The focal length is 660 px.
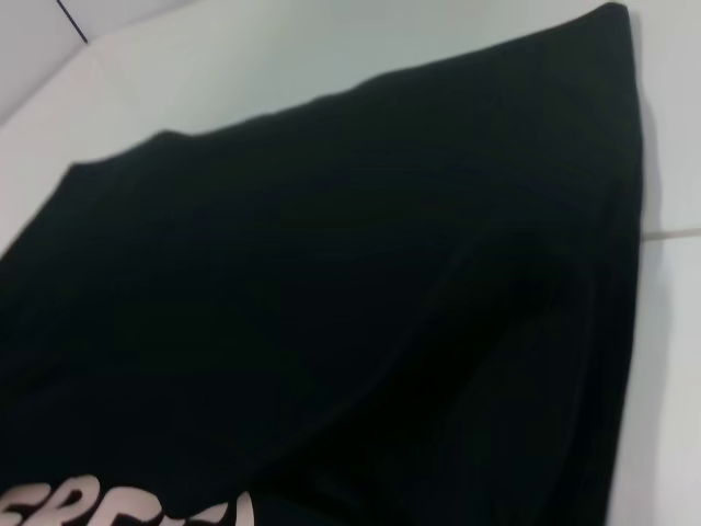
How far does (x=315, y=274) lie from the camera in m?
0.396

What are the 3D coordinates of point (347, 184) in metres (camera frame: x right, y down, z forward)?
(-0.006, -0.055, 0.451)

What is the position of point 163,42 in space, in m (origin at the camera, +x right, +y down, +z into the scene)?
(-0.257, -0.297, 0.892)

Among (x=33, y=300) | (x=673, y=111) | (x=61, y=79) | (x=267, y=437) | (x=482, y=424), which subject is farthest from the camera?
(x=61, y=79)

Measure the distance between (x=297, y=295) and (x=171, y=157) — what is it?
282 mm

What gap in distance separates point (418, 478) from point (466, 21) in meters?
0.426

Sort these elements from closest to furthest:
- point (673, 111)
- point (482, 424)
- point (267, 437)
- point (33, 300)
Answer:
point (482, 424)
point (267, 437)
point (673, 111)
point (33, 300)

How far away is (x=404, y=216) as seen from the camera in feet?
1.309

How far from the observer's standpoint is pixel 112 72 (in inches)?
34.83

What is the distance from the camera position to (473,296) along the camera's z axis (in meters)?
0.316

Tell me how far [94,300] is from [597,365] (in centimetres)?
34.8

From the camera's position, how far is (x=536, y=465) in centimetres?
25.2

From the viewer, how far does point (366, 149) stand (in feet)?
1.556

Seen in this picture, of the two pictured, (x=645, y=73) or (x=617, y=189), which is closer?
(x=617, y=189)

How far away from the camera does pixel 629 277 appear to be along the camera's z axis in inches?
11.82

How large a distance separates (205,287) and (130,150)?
0.286 m

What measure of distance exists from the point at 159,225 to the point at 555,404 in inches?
14.00

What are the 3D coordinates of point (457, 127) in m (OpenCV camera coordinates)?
(0.067, -0.092, 0.447)

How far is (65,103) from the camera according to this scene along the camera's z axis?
2.850ft

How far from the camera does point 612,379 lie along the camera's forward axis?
26.8cm

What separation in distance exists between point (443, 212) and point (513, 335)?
0.353 feet

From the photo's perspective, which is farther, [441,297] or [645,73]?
[645,73]

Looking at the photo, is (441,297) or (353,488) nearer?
(353,488)
